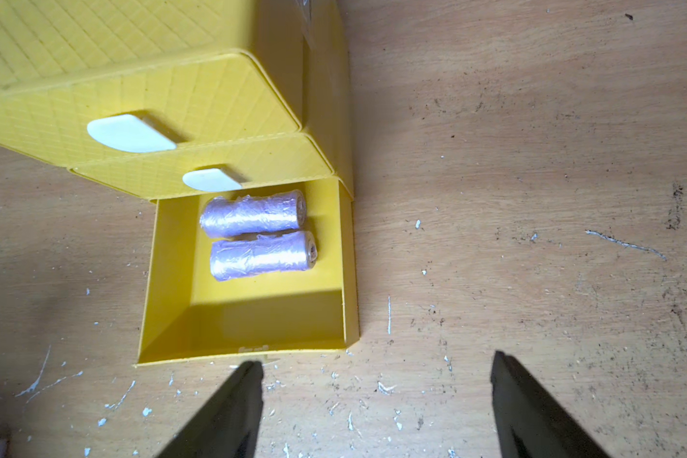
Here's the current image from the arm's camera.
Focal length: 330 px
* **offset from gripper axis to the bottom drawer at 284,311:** 8.9 cm left; 16.2 cm down
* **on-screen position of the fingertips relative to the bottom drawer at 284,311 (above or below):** below
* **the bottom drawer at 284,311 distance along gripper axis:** 18.2 cm
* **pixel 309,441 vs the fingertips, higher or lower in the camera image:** lower
